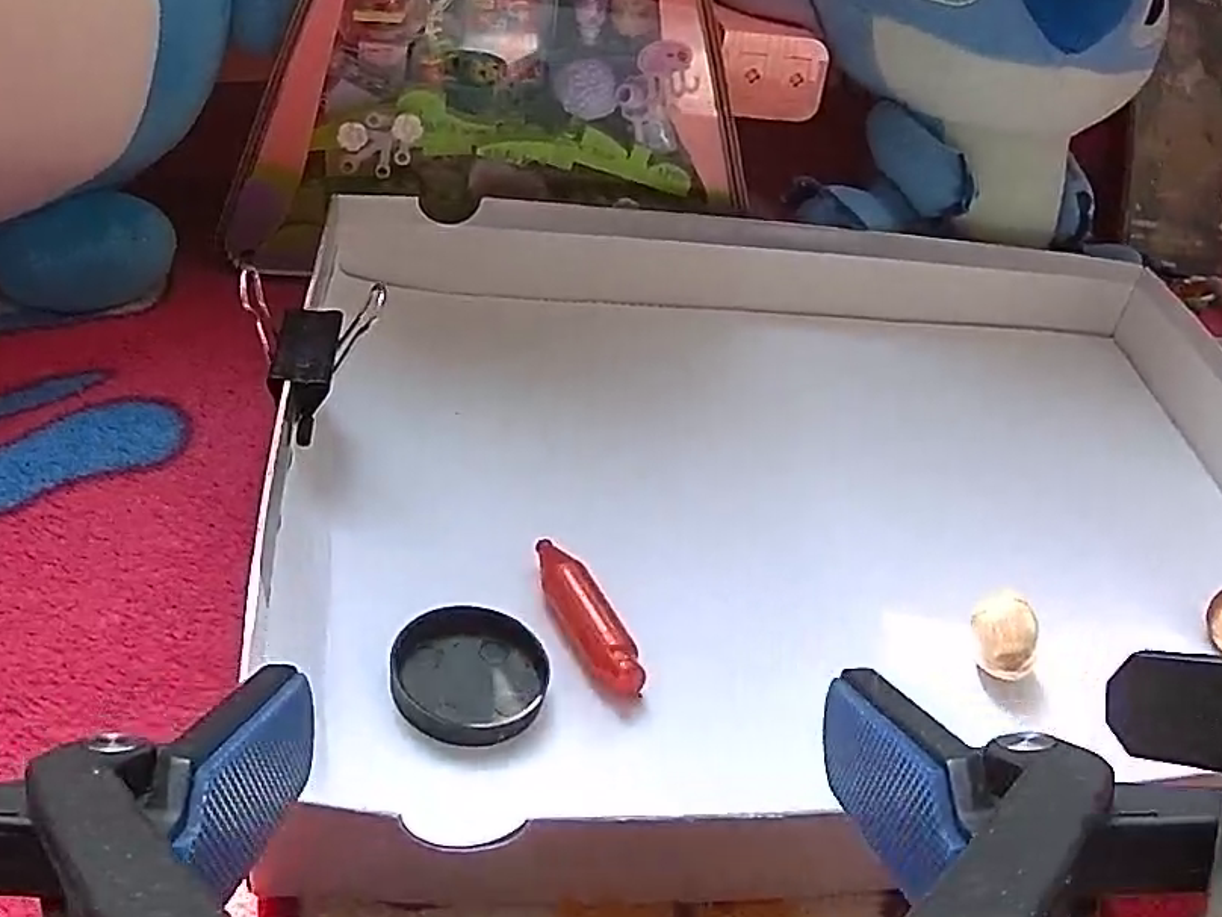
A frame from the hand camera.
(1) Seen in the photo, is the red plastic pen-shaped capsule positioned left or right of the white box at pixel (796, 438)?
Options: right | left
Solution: left
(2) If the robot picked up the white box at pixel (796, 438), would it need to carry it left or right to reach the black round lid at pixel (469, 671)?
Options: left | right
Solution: left
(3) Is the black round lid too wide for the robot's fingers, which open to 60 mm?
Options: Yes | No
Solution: No
